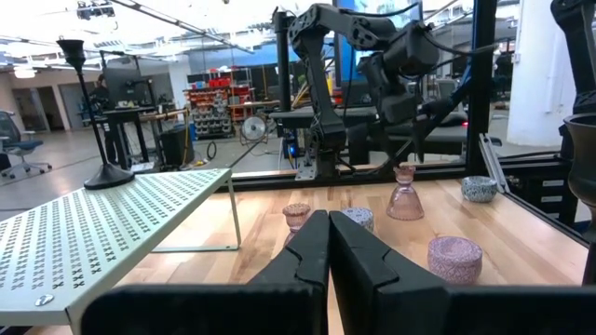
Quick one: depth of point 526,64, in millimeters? 3206 mm.
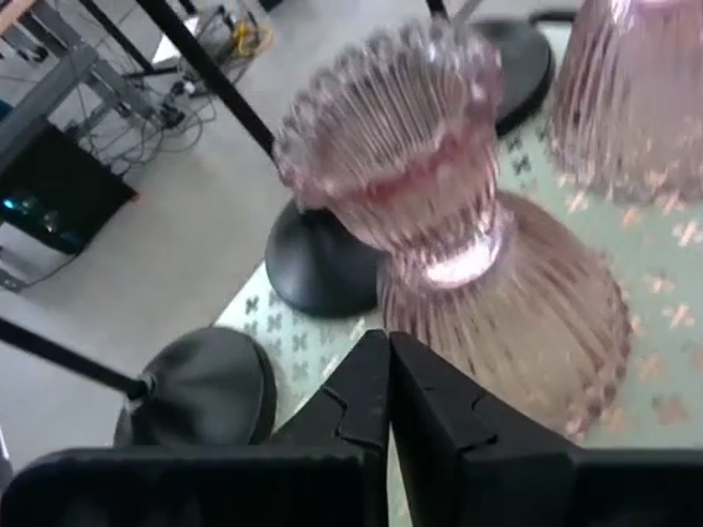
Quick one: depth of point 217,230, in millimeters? 1858 mm.
